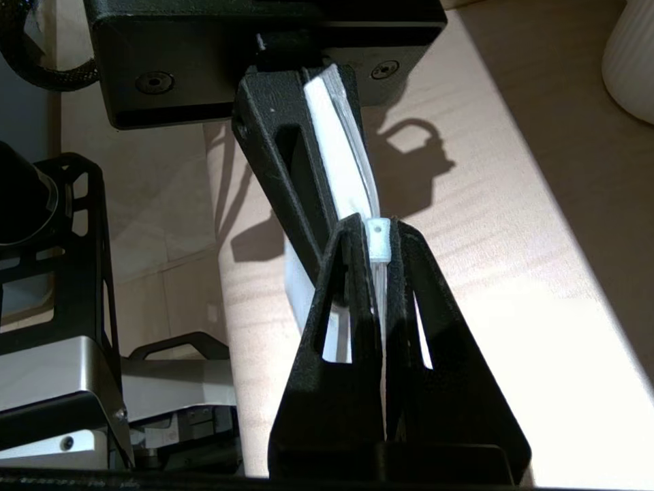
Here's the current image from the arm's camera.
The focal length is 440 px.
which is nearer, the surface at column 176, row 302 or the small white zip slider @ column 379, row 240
the small white zip slider @ column 379, row 240

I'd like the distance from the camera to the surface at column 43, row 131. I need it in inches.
54 in

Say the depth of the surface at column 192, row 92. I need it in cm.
14 cm

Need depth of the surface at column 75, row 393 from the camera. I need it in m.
0.40 m

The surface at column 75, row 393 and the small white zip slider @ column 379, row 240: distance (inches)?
16 in

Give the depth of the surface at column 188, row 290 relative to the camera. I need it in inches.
44 in

